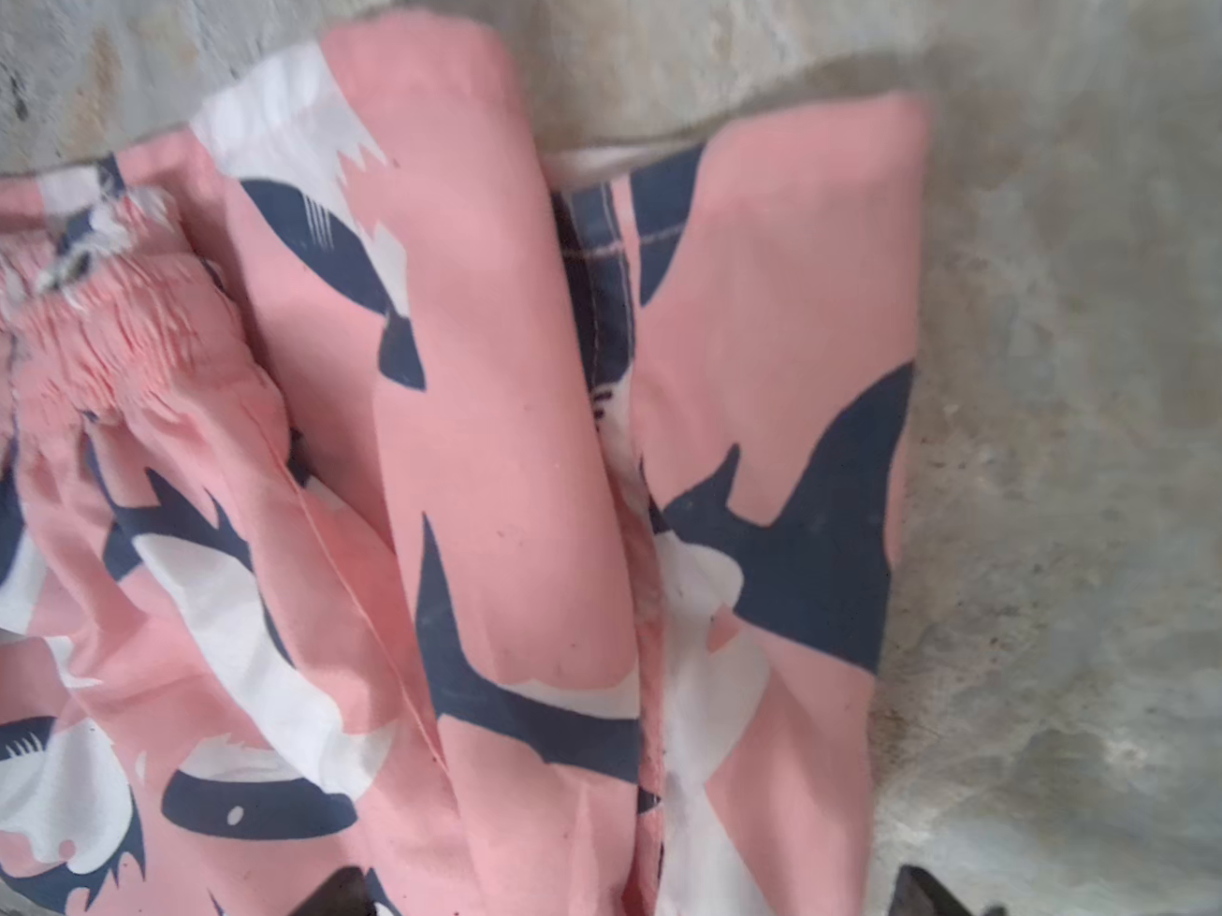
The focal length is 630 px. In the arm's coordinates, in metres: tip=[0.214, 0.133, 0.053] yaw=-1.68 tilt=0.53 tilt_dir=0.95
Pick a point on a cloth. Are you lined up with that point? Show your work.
Cloth: at (353, 480)
Where the gripper would land: (661, 823)
Error right in the picture: about -0.084 m
Error up in the picture: about 0.051 m
Picture right, in the arm's axes = (cos(yaw), sin(yaw)) = (cos(-1.68), sin(-1.68)) = (-0.109, -0.994)
Picture up, in the arm's axes = (-sin(yaw), cos(yaw)) = (0.994, -0.109)
Move = error right * picture right + error up * picture up = -0.084 * (-0.109, -0.994) + 0.051 * (0.994, -0.109) = (0.060, 0.078) m
New position = tip + move = (0.214, 0.133) + (0.060, 0.078) = (0.274, 0.211) m
Distance to move = sqrt(0.060^2 + 0.078^2) = 0.098 m
Lined up (within 0.02 m)? 0.098 >= 0.02, so no
